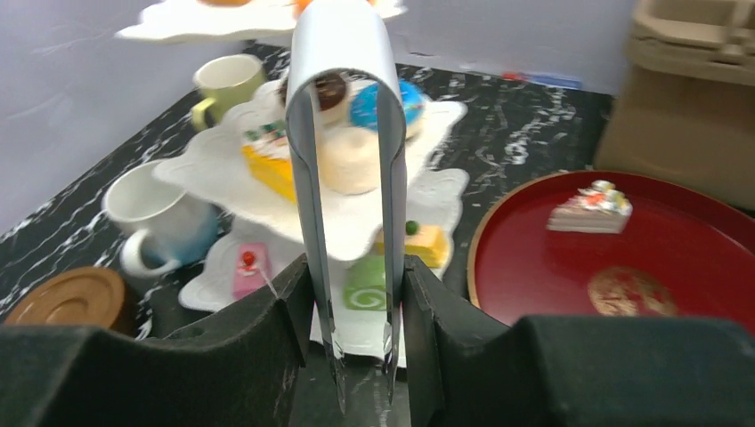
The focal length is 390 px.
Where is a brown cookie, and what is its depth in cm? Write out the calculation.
Position in the image: (71, 298)
Endpoints: (29, 293), (135, 303)
Size in pixels = √((135 - 29)² + (303 - 293)²) = 106 px
Actual size ≈ 10.6 cm
Distance from the camera = focal length · actual size / size in pixels = 390 · 10.6 / 106 = 39.0 cm
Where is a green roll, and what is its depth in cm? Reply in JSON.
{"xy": [365, 285], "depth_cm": 35.2}
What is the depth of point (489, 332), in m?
0.074
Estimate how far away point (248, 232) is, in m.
0.433
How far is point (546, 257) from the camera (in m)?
0.395
